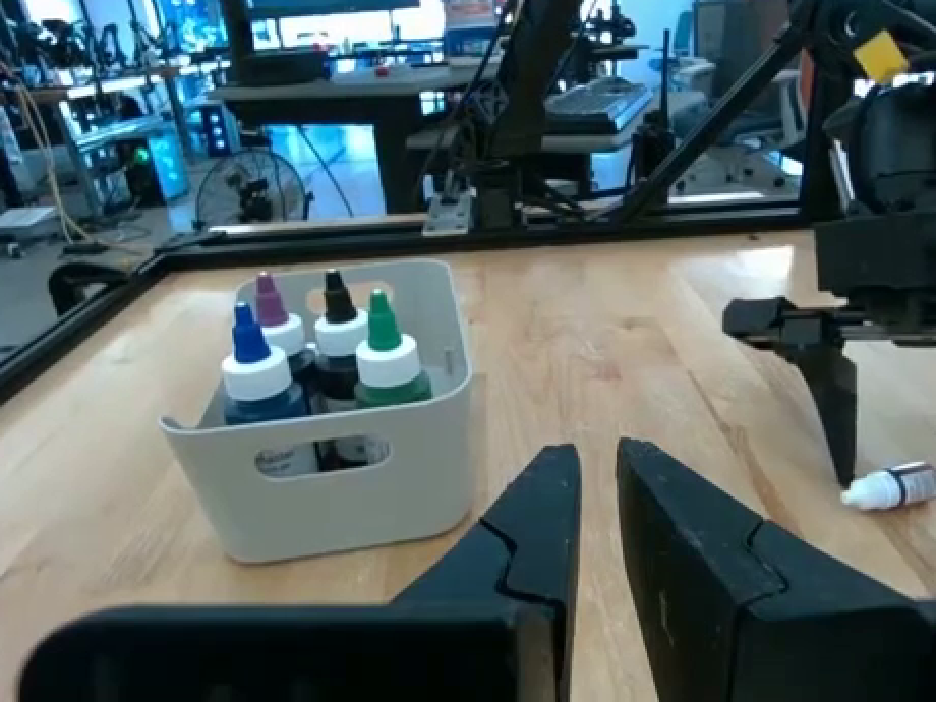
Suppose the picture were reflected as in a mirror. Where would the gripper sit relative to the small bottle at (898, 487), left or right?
right
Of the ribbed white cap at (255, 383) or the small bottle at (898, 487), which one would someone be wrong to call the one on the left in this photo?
the small bottle
